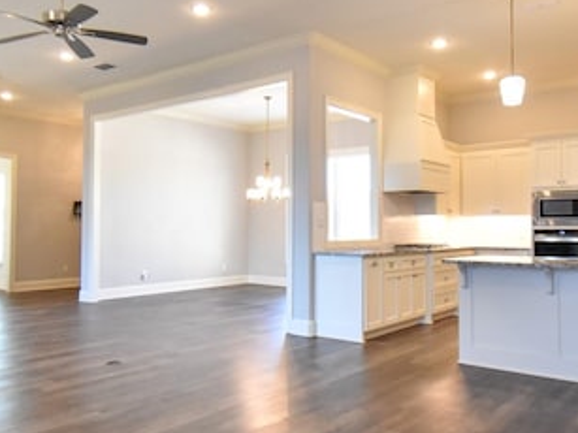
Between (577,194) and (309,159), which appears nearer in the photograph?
(309,159)

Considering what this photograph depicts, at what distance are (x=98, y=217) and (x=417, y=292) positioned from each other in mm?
4996

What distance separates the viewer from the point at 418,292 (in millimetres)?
6677

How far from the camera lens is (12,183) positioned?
10033mm

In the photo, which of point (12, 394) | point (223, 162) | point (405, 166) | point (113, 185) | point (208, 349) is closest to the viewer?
point (12, 394)

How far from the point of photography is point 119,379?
169 inches

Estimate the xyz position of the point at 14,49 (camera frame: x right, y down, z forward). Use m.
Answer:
(-3.21, -1.95, 6.63)

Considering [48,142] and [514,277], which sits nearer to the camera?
[514,277]

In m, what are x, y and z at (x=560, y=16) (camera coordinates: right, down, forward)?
(2.65, -1.96, 5.49)

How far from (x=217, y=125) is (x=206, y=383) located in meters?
7.74

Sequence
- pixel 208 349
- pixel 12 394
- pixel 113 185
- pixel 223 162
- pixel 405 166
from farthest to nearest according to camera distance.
1. pixel 223 162
2. pixel 113 185
3. pixel 405 166
4. pixel 208 349
5. pixel 12 394

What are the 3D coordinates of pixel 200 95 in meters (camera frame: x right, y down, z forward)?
(-1.13, -1.55, 7.23)

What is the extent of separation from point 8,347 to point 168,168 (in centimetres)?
528

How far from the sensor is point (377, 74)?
283 inches

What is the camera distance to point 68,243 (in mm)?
10828

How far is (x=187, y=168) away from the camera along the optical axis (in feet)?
34.8

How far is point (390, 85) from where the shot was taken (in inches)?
288

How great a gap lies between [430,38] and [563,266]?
3.08 meters

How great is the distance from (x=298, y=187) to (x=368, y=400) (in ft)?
9.33

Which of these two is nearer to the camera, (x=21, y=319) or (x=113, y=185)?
(x=21, y=319)

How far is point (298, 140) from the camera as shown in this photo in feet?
20.1

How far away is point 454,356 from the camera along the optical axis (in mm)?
5010

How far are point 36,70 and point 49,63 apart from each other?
0.46m
